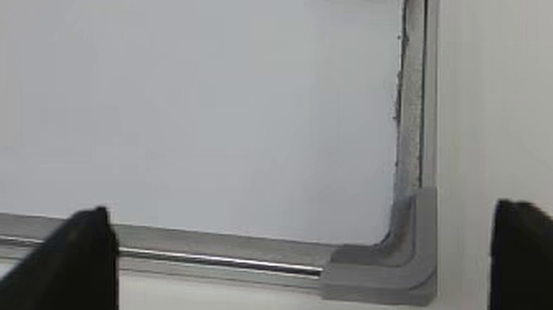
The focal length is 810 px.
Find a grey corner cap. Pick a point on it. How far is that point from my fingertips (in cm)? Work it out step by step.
Where the fingertips would meet: at (299, 260), depth ≈ 12.1 cm
Grey corner cap: at (390, 272), depth ≈ 32.6 cm
Forward = object depth - fingertip depth = 32.6 - 12.1 = 20.5 cm
Right of the fingertips ≈ 3.4 cm
Down from the fingertips ≈ 4.8 cm
Straight-line distance = √(forward² + right² + down²) = √(20.5² + 3.4² + 4.8²) = 21.3 cm
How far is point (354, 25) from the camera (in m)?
0.41
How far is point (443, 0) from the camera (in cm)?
43.1
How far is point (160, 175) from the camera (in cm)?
36.6
